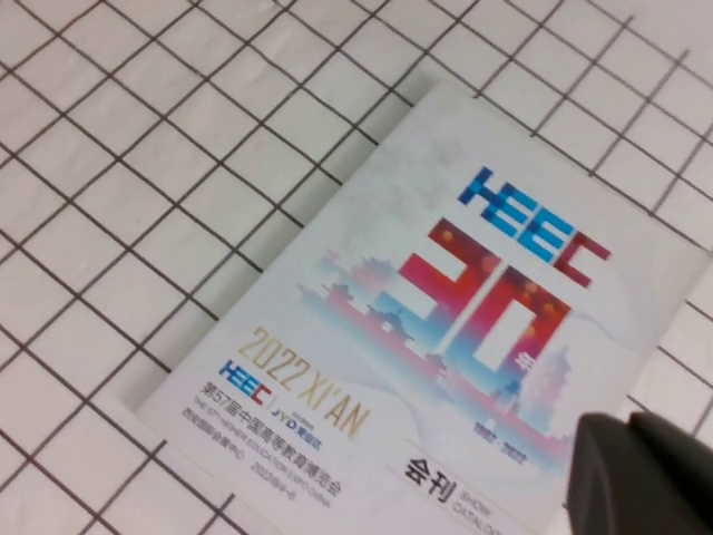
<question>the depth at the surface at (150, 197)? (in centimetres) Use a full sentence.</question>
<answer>Measured from the camera, the surface at (150, 197) is 43.6 centimetres away.</answer>
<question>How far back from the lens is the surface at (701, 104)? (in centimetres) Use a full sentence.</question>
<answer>The camera sees the surface at (701, 104) at a depth of 50.9 centimetres.</answer>
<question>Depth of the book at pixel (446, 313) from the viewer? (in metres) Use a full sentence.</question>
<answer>From the viewpoint of this photo, the book at pixel (446, 313) is 0.417 metres away.</answer>
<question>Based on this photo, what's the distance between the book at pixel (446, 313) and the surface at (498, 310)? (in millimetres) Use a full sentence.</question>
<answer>The estimated distance from the surface at (498, 310) to the book at pixel (446, 313) is 34 millimetres.</answer>
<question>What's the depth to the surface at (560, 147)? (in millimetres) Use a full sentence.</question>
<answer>The surface at (560, 147) sits 483 millimetres from the camera.</answer>
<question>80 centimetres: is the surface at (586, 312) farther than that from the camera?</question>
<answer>no</answer>
